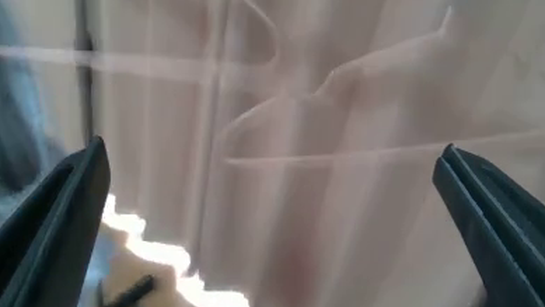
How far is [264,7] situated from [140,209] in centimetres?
75.1

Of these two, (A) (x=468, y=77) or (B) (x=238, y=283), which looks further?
(B) (x=238, y=283)

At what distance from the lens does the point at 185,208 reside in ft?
3.860

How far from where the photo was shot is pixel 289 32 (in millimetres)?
797

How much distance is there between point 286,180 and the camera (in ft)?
3.109

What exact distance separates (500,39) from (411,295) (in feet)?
1.699

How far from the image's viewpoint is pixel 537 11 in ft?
2.007

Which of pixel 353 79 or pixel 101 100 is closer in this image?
pixel 353 79

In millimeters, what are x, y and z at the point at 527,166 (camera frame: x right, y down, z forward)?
(379, 20, 698)

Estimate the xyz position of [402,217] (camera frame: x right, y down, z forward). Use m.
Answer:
(0.238, 0.119, 0.845)

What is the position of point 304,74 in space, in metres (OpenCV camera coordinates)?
(0.055, -0.137, 0.814)

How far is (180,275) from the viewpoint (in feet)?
4.052

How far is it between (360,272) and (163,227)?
1.956 ft

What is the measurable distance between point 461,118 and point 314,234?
1.305 feet

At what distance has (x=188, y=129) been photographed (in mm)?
1035

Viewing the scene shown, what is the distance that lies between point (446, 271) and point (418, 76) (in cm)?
37.1

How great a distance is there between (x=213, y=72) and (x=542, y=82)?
1.846 ft

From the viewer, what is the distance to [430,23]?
67.8 cm

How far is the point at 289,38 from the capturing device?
0.801 meters

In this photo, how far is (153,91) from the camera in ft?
3.389

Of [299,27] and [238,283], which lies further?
[238,283]
